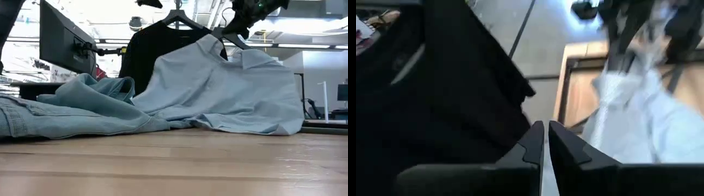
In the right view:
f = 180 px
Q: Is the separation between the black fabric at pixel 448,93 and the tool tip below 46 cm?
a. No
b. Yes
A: b
